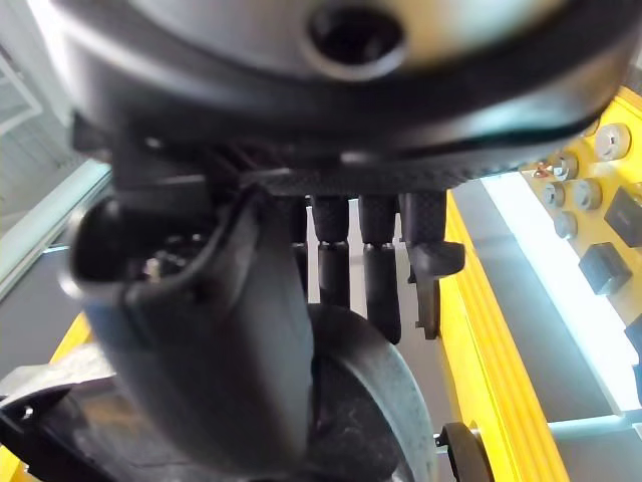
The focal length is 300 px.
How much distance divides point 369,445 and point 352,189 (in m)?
0.071

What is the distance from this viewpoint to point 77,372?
0.099 meters

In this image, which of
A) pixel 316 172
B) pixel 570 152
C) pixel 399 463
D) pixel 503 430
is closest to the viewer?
pixel 316 172

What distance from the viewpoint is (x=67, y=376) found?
0.100m

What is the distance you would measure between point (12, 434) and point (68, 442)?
31 millimetres

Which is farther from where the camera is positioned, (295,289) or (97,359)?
(97,359)

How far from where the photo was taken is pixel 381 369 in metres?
0.094

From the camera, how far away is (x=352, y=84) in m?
0.045

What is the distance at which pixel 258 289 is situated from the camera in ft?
0.183

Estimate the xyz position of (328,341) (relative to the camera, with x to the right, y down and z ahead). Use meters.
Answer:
(0.000, 0.028, 0.088)

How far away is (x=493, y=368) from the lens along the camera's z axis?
0.369m

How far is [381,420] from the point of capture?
0.280ft

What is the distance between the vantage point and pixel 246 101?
0.045 m

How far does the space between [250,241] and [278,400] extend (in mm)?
34

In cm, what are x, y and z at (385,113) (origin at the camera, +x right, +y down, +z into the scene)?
(0.9, -2.1, 4.8)

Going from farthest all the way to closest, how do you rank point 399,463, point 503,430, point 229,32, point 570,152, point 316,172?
1. point 570,152
2. point 503,430
3. point 399,463
4. point 316,172
5. point 229,32

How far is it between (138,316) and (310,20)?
4.8 cm

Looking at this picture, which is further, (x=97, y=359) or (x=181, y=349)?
(x=97, y=359)

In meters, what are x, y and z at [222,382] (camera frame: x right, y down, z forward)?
(-0.019, 0.024, 0.054)

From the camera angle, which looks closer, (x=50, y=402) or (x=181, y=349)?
(x=181, y=349)

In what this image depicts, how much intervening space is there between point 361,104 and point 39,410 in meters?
0.139

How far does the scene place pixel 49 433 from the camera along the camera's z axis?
101 millimetres
